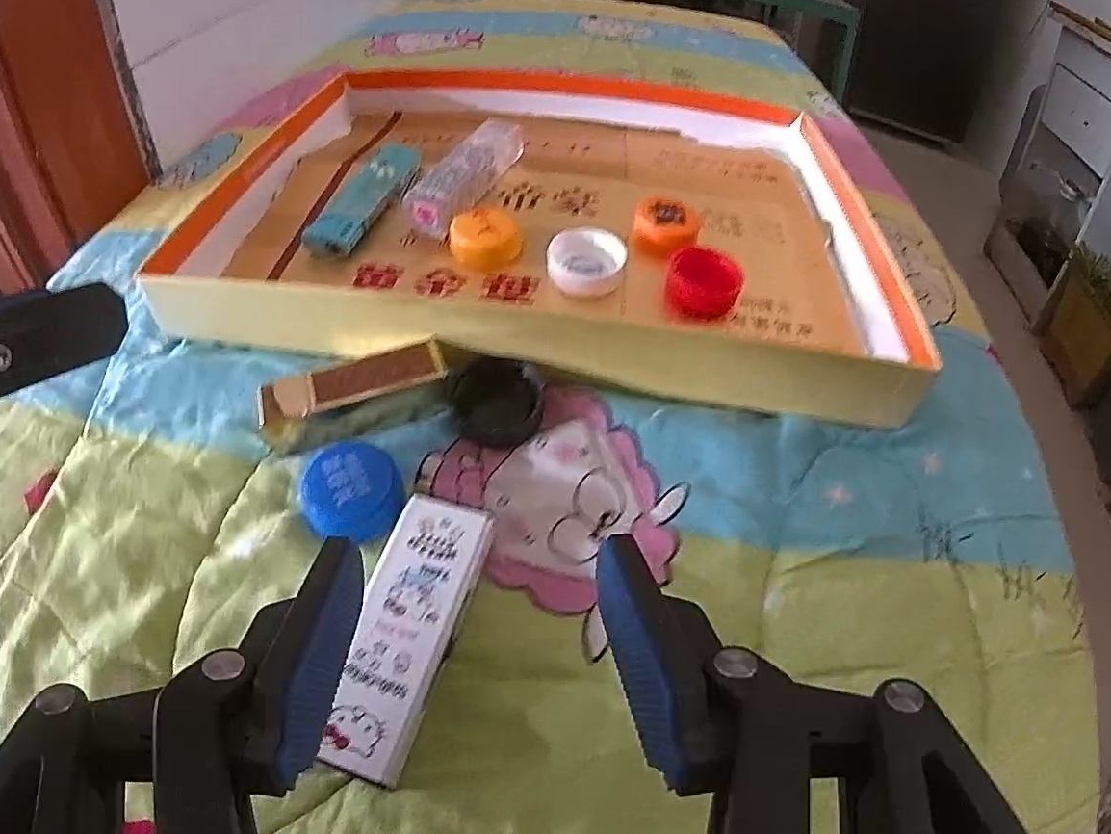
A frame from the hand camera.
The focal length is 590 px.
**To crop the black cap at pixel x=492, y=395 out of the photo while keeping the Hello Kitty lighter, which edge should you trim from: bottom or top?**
top

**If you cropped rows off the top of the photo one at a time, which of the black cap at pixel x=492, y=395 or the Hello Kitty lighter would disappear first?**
the black cap

